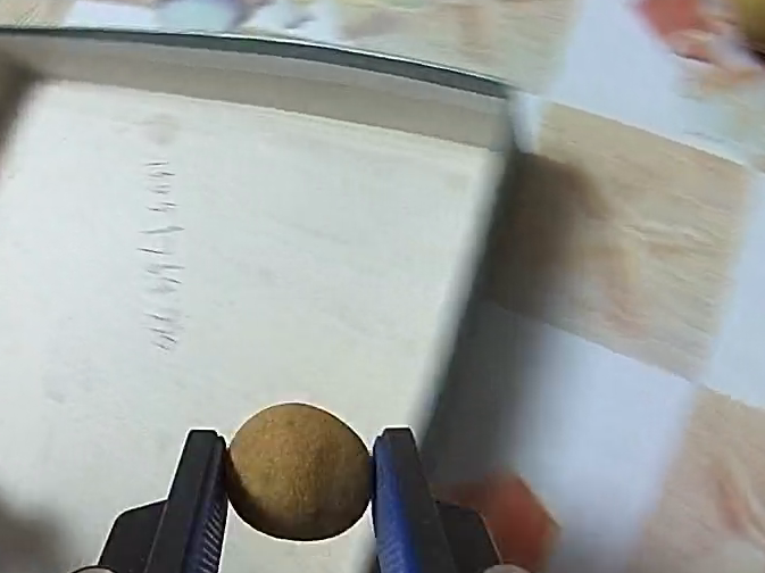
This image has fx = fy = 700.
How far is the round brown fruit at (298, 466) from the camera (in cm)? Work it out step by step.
Actual span: about 2.4 cm
Edge pixels: (298, 403), (298, 541)
Apparent span = 541 - 403 = 138 px
Distance = focal length * actual span / apparent span = 700 * 2.4 / 138 = 12.2 cm
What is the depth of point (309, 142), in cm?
21.1
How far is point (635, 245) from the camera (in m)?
0.171
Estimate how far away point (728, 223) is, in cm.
16.3
